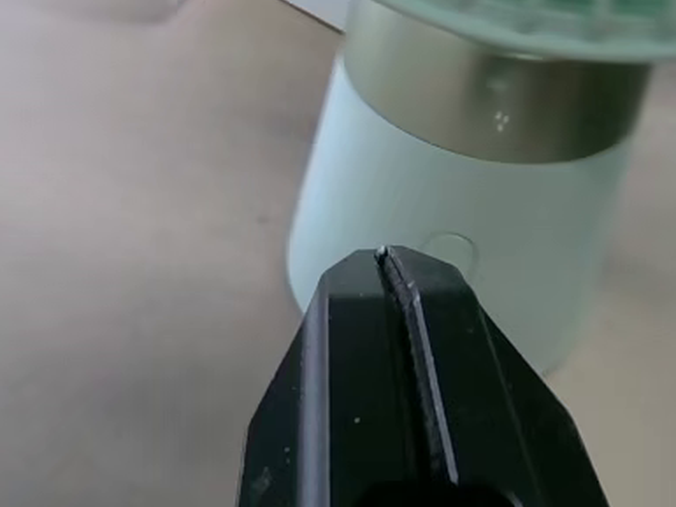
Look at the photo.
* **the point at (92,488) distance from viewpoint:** 134 mm
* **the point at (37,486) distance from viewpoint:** 133 mm
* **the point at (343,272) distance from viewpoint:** 89 mm
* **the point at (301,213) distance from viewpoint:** 168 mm
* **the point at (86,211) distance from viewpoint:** 185 mm
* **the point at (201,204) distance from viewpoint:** 195 mm
